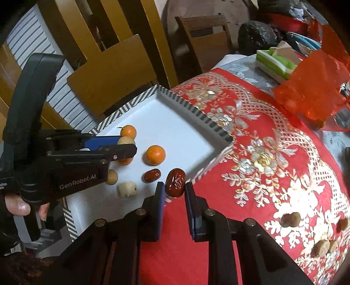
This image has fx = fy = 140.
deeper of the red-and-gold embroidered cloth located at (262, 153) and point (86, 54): Point (86, 54).
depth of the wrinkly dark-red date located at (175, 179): 0.119 m.
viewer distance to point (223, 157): 0.206 m.
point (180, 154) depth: 0.226 m.
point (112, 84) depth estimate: 0.524 m.
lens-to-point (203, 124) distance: 0.228 m.
